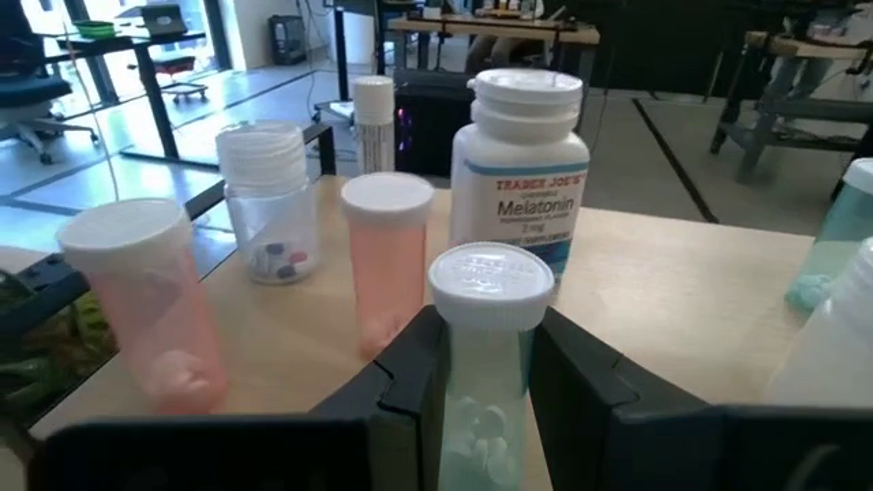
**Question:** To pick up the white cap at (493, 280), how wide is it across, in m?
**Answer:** 0.025 metres.

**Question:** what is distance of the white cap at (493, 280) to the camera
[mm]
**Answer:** 93 millimetres.

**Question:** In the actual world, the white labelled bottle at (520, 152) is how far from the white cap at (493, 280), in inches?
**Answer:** 3.0 inches.

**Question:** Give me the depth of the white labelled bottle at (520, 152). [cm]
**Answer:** 15.6 centimetres.

